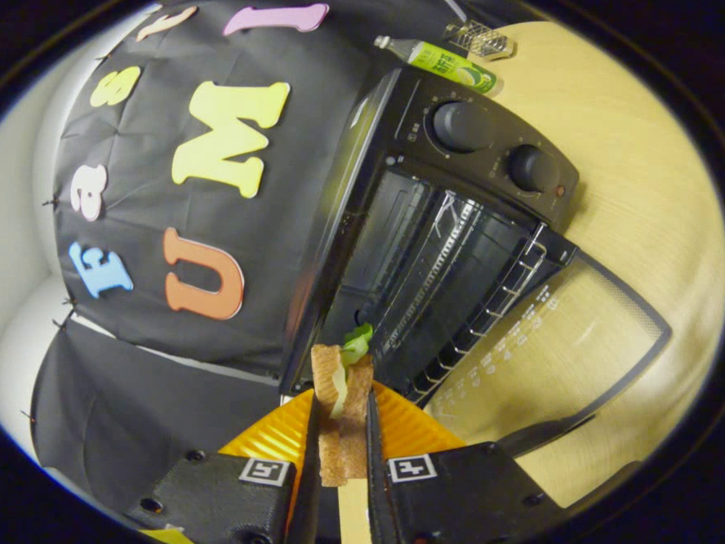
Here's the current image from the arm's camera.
Query: Estimate depth: point 168,150. Report lengths in centimeters.
Result: 52.7
Query: How far is point 168,150 located from point 347,90 (centimeters)?
Result: 51.5
Query: Which one is deeper in the image, point 347,90 or point 510,360?
Result: point 347,90
Query: What distance is point 260,108 from the camera at (centimeters)?
Result: 48.9
Query: What's the length of the vector from point 193,358 to point 113,287 (centimeters)?
Result: 47.0
Query: Point 139,269 or point 193,358: which one is nearer the camera?
Result: point 139,269
Query: the depth at point 113,287 (centimeters)?
Result: 68.7
